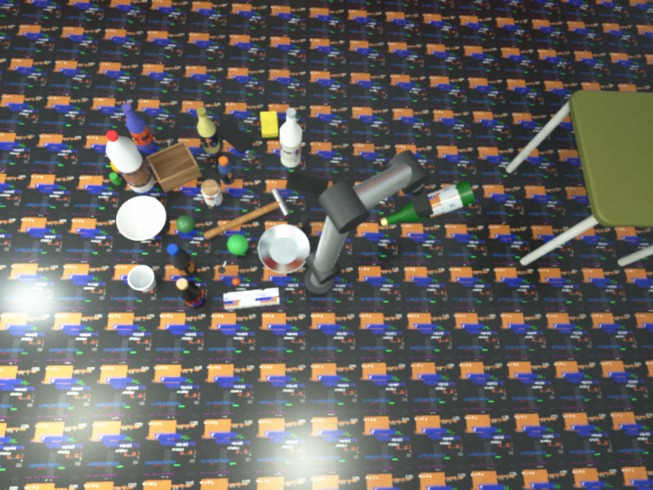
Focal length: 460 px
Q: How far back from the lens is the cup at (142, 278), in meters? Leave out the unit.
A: 1.56
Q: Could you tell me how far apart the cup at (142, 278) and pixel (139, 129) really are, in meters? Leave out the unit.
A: 0.52
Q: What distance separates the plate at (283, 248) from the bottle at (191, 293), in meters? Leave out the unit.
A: 0.38
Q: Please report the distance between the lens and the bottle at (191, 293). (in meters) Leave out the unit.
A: 1.40
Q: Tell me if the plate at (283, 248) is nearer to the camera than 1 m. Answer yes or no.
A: no
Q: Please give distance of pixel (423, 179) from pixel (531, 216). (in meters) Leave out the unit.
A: 0.76
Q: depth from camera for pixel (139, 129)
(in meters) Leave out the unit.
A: 1.60
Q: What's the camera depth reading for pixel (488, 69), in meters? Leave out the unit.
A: 1.97
